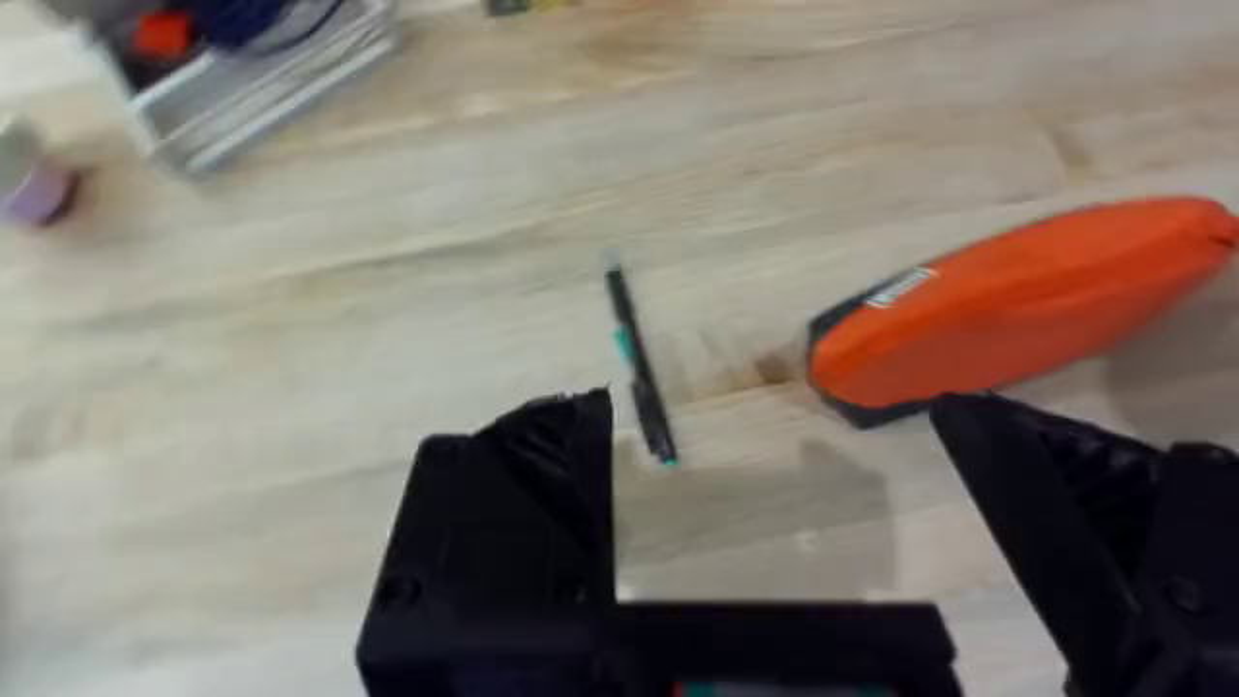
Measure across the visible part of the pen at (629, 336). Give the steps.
Real span ≈ 13.3 cm
Edge pixels: (609, 267), (666, 466)
Span in pixels = √((666 − 609)² + (466 − 267)²) = 207 px
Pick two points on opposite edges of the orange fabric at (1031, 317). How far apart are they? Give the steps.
Real span ≈ 8.0 cm
Edge pixels: (1002, 234), (1050, 369)
Span in pixels = √((1050 − 1002)² + (369 − 234)²) = 143 px
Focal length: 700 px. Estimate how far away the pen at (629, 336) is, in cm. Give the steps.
Distance from the camera = focal length × real span ÷ span in pixels = 700 × 13.3 ÷ 207 = 45.0 cm
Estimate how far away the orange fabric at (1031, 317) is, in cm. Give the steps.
Distance from the camera = focal length × real span ÷ span in pixels = 700 × 8.0 ÷ 143 = 39.2 cm
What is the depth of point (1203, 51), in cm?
48.0
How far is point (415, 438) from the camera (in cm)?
45.0
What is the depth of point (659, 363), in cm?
45.2
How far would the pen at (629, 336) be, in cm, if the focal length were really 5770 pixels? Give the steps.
Distance from the camera = focal length × real span ÷ span in pixels = 5770 × 13.3 ÷ 207 = 370.7 cm
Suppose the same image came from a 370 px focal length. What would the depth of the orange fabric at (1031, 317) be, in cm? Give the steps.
Distance from the camera = focal length × real span ÷ span in pixels = 370 × 8.0 ÷ 143 = 20.7 cm
